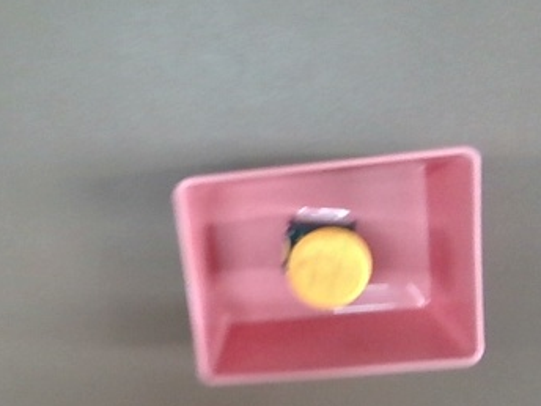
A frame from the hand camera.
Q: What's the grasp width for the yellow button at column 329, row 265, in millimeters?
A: 40 mm.
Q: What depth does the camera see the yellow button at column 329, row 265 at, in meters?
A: 0.290 m.
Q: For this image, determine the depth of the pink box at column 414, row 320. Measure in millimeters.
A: 362 mm.
